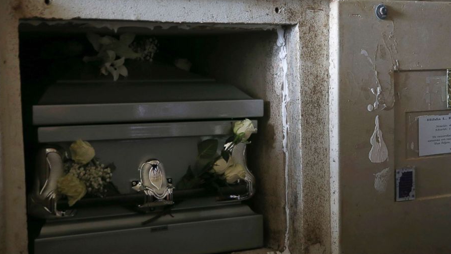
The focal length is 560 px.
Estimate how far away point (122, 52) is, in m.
1.86
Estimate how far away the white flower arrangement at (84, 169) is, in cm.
163.3
